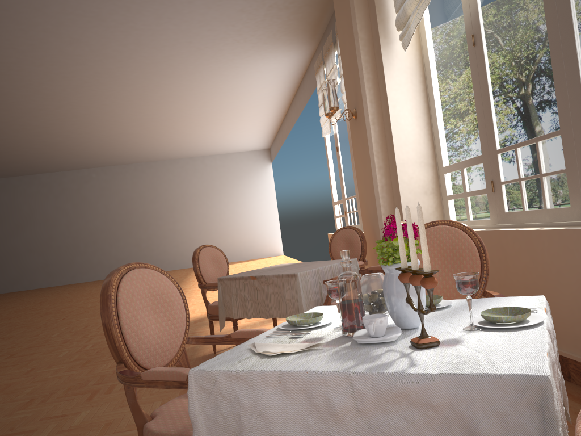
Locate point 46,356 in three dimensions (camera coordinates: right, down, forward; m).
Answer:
(-2.48, 1.35, 5.12)

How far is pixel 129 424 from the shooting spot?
9.31 feet

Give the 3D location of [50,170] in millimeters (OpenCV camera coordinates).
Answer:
(-8237, -1854, 17247)

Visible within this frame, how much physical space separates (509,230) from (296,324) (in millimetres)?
1990

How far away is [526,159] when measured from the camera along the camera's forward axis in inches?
119

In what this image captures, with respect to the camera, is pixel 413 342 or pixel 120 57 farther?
pixel 120 57

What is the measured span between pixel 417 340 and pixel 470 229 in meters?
1.14

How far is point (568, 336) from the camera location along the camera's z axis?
258 cm

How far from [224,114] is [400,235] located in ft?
38.9

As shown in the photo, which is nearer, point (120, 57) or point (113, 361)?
point (113, 361)

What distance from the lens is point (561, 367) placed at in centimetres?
267

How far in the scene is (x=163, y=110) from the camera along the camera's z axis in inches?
451

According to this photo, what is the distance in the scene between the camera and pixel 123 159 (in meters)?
17.1

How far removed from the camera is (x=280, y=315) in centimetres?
346

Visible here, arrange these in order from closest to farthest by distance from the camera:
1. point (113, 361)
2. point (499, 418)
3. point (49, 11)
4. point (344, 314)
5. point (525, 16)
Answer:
point (499, 418) → point (344, 314) → point (525, 16) → point (113, 361) → point (49, 11)

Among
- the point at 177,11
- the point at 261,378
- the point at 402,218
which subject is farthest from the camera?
the point at 177,11

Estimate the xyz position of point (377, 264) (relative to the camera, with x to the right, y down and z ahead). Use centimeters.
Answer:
(79, 37, 459)

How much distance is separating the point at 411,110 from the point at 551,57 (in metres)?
1.62

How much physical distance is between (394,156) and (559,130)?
1.66m

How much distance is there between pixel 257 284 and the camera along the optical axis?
3567 mm

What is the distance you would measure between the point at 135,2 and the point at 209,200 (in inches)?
488

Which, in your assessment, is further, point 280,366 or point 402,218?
point 402,218

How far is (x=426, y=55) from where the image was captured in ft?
13.7
